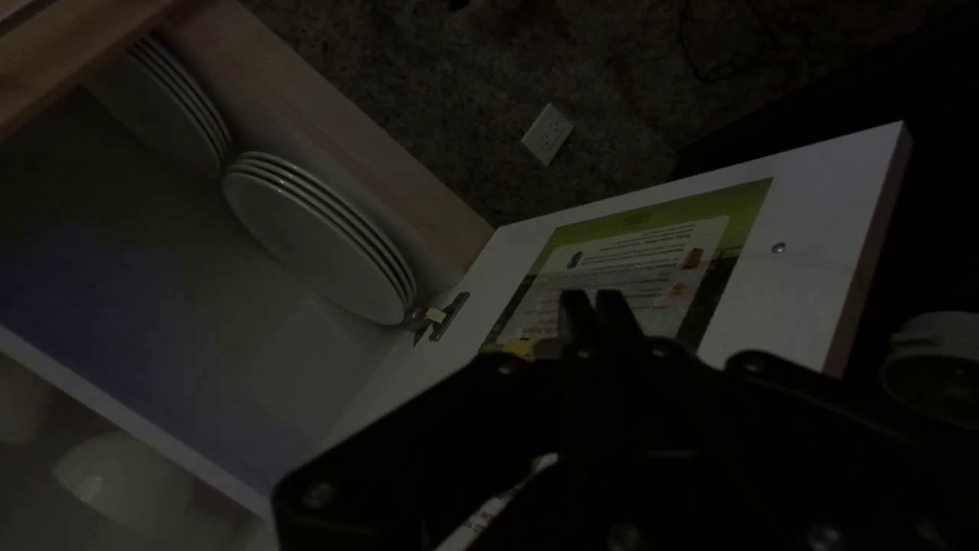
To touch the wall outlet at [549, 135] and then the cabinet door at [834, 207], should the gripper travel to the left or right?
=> Right
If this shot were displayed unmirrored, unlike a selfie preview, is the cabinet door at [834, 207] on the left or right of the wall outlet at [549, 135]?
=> Right
